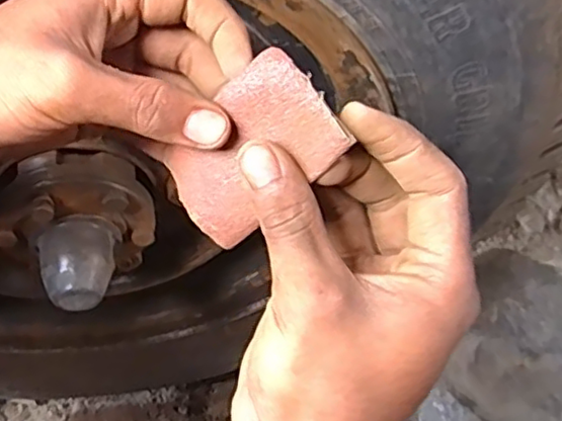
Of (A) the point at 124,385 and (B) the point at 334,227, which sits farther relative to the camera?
(A) the point at 124,385

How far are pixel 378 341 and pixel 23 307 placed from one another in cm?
44.1

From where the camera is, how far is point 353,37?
1.202 feet

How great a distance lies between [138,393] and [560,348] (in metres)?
0.435

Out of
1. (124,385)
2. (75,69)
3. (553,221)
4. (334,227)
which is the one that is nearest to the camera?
(75,69)

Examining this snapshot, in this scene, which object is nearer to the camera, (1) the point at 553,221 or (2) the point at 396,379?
(2) the point at 396,379

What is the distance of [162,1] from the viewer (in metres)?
0.264

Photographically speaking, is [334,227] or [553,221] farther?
[553,221]

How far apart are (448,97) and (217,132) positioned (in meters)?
0.200

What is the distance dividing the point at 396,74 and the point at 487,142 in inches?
3.64

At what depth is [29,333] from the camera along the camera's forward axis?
0.597 meters

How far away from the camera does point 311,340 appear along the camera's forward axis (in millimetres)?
227

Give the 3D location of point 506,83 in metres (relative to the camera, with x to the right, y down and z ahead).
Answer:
(0.125, -0.073, 0.403)

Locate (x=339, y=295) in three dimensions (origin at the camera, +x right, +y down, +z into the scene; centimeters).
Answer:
(1.9, 2.9, 23.2)

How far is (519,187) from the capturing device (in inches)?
20.83

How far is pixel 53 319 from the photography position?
1.967 ft

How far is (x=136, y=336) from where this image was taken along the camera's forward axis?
63.4cm

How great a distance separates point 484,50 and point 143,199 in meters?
0.223

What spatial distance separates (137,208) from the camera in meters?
0.433

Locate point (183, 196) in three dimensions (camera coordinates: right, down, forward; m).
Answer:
(-0.042, -0.006, 0.273)

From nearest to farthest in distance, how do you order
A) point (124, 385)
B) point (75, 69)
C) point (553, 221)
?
point (75, 69)
point (124, 385)
point (553, 221)

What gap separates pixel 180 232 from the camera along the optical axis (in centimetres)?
51.6

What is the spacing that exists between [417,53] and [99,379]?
48.1 cm
